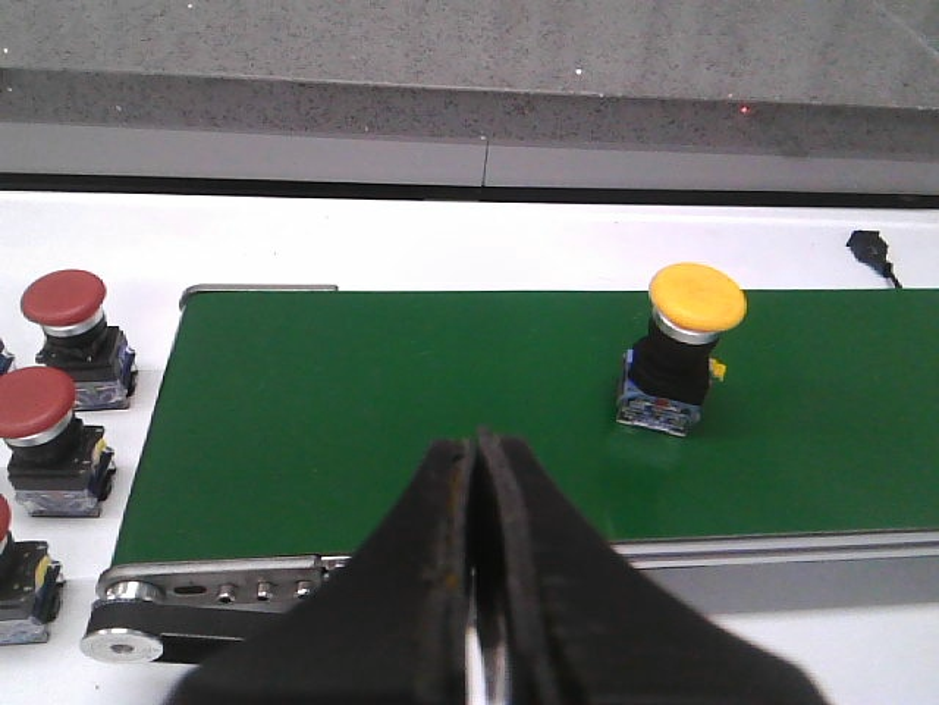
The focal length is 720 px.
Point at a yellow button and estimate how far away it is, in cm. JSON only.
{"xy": [693, 294], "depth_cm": 29.0}
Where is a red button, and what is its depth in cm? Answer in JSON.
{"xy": [66, 297], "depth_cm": 35.4}
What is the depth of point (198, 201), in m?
0.538
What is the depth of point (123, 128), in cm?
51.1
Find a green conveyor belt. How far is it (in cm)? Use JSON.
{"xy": [304, 403], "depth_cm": 32.8}
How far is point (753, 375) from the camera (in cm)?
36.0
